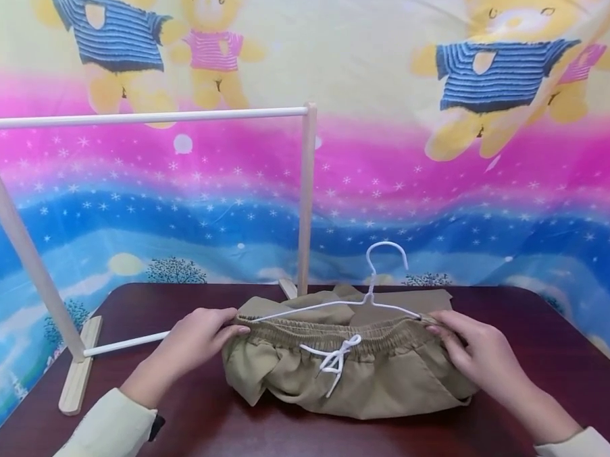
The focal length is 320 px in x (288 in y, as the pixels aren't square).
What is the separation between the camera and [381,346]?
450mm

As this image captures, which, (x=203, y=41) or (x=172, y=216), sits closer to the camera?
(x=203, y=41)

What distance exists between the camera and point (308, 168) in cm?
52.0

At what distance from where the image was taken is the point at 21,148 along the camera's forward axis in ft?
1.551

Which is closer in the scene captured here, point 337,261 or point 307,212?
point 307,212

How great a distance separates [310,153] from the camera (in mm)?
505

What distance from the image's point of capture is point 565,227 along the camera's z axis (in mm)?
724

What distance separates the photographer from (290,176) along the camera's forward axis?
1.970 ft

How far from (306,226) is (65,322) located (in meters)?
0.429

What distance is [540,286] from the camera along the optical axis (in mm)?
801

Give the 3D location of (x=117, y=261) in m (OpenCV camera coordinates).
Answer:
(-0.431, 0.084, 0.701)

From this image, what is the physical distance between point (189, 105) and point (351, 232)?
1.343 ft

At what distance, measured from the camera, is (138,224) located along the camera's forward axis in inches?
26.16

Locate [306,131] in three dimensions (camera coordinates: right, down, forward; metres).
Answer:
(0.001, -0.166, 0.491)

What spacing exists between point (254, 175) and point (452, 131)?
0.361 meters

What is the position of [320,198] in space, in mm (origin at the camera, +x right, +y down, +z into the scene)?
(28, -65, 614)

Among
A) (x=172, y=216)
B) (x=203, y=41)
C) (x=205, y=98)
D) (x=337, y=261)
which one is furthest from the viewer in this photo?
(x=337, y=261)

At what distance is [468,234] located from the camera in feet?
2.434

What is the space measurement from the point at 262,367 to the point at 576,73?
2.405 feet

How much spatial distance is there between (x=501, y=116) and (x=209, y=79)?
0.486 m

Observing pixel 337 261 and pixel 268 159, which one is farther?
pixel 337 261

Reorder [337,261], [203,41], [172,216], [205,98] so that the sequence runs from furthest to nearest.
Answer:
[337,261] → [172,216] → [205,98] → [203,41]

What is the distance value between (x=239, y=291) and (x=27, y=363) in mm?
416
